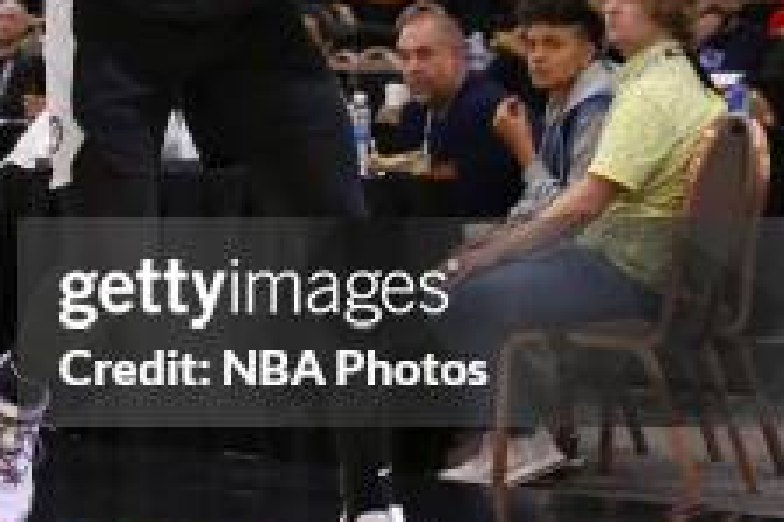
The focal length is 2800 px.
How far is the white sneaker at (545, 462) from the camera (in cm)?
616.4
